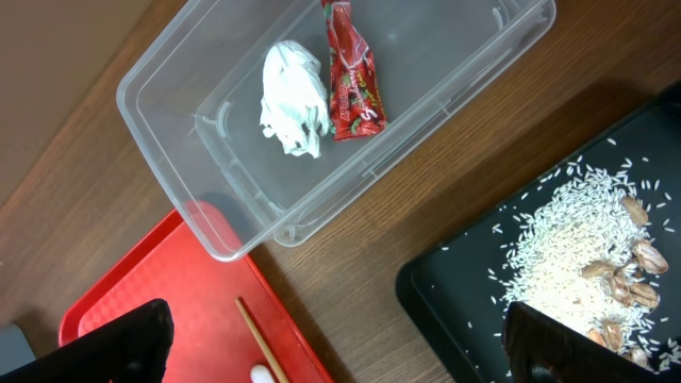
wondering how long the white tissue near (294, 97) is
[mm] roughly 102 mm
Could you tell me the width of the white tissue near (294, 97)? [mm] roughly 60 mm
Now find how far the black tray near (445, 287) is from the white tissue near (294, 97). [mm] roughly 220 mm
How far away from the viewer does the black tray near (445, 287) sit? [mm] roughly 305 mm
